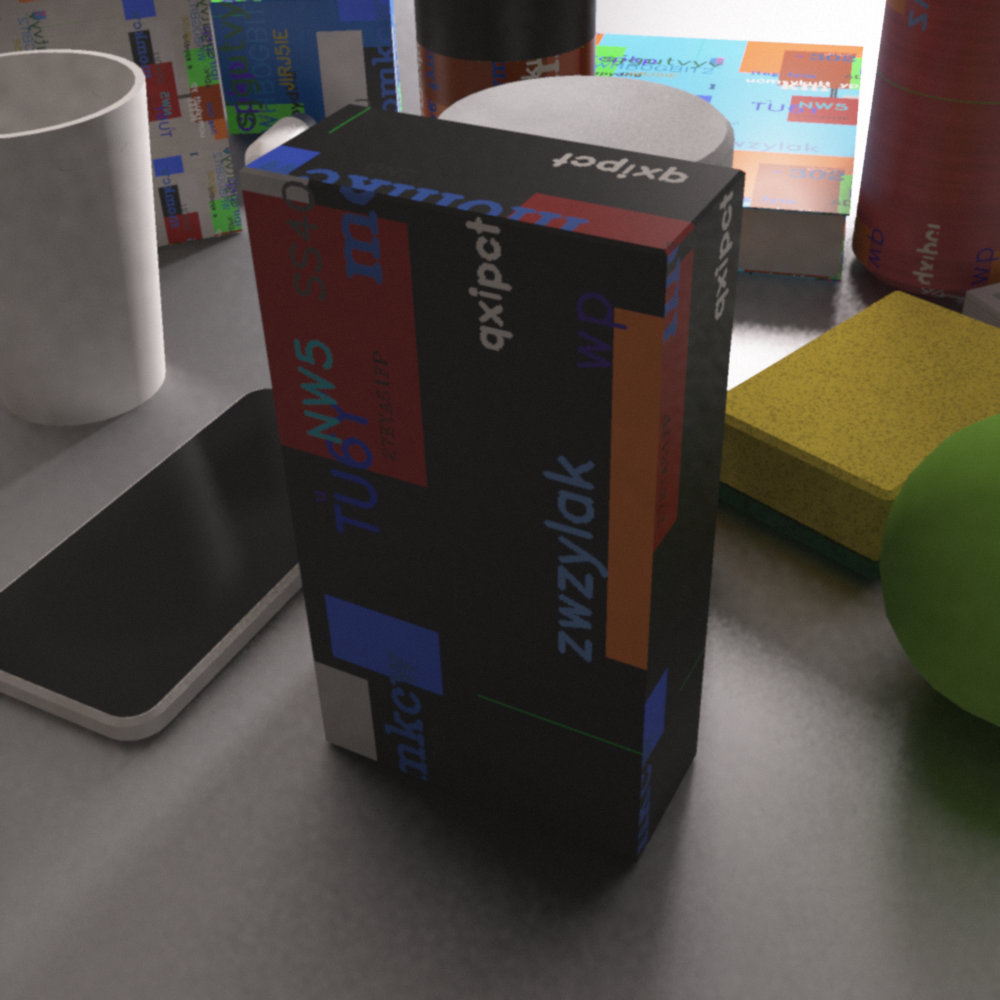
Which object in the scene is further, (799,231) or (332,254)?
(799,231)

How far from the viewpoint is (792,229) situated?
53.5 centimetres

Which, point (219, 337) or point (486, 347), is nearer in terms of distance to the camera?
point (486, 347)

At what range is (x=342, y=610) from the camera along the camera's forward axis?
0.311 m

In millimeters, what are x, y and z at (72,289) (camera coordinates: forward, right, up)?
(436, -140, 69)

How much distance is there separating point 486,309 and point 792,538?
0.638 ft

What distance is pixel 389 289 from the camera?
0.822 feet

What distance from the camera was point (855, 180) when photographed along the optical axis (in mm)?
621

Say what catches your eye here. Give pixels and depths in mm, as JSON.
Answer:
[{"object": "phone", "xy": [158, 583], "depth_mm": 386}, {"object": "cup", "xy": [76, 239], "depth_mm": 426}]

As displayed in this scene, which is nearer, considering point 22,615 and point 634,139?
point 634,139

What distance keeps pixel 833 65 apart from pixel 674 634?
18.38 inches

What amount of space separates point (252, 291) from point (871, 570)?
0.935 feet

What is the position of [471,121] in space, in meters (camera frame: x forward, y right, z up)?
(0.327, -0.007, 0.093)

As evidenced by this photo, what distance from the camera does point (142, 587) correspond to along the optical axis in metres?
0.384

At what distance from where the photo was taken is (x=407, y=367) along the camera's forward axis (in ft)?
0.850

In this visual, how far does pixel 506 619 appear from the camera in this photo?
0.285 metres

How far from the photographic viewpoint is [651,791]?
0.304 m

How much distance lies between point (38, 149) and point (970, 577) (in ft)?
0.959
